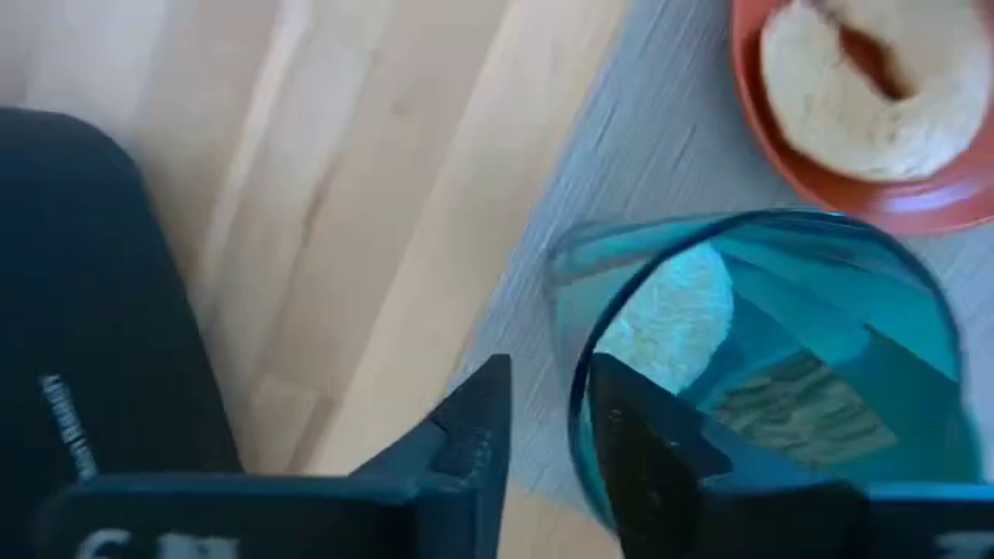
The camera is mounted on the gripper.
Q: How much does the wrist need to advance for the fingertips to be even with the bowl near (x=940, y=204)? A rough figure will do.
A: 6in
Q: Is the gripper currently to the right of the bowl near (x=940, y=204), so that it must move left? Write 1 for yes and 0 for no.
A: 0
